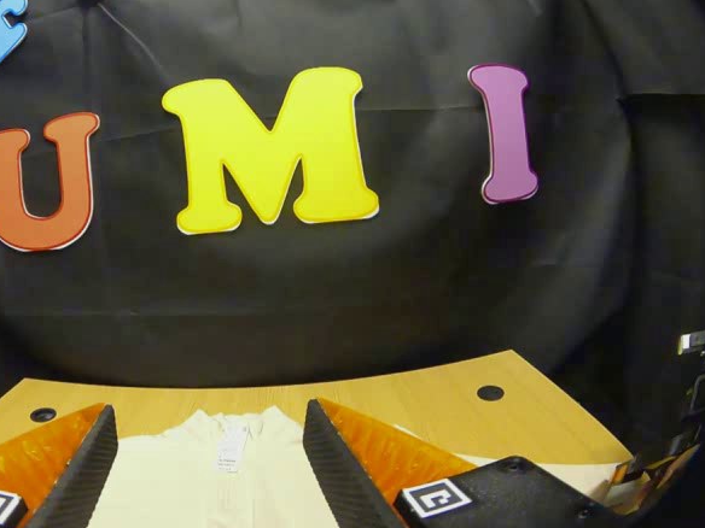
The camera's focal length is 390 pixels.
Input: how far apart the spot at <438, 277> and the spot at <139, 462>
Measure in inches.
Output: I'd say 24.1 inches.
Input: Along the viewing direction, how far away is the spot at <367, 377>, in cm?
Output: Depth: 73.2 centimetres.
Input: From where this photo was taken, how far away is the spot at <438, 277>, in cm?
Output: 71.9 centimetres or so.
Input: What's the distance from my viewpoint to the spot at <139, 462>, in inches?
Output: Roughly 16.9 inches.
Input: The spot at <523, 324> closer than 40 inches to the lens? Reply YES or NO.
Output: YES
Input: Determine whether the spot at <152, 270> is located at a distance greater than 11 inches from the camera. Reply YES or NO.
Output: YES
